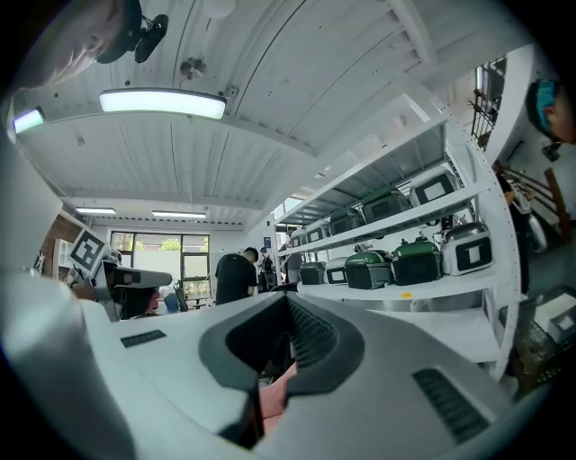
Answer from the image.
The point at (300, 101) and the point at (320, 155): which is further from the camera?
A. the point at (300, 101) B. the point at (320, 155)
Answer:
B
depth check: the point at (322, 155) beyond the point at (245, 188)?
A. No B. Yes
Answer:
A
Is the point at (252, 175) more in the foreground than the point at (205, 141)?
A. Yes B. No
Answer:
B
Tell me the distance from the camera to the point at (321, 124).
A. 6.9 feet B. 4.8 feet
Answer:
B
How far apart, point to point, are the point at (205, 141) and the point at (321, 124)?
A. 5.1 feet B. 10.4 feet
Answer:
A
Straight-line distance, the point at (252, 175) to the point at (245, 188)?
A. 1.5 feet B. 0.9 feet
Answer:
A
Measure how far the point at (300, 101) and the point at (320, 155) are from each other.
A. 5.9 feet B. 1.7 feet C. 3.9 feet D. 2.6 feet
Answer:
D
